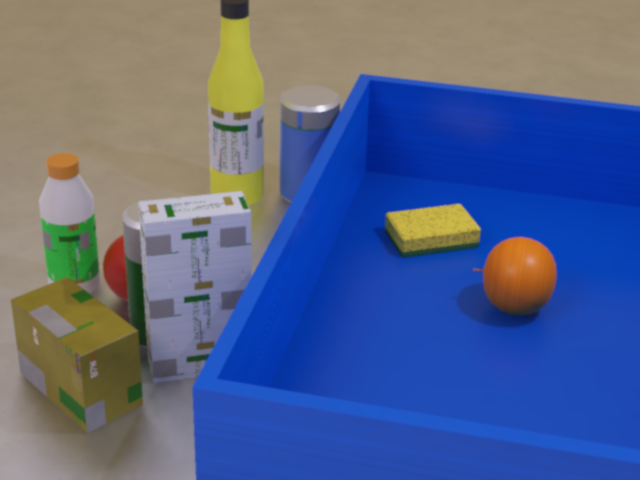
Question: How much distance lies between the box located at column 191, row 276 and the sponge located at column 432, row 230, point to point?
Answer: approx. 0.33 m

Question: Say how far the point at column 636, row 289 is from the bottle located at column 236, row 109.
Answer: approx. 0.46 m

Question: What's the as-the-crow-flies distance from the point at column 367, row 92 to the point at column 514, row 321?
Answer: approx. 0.34 m

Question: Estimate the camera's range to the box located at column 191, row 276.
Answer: approx. 0.99 m

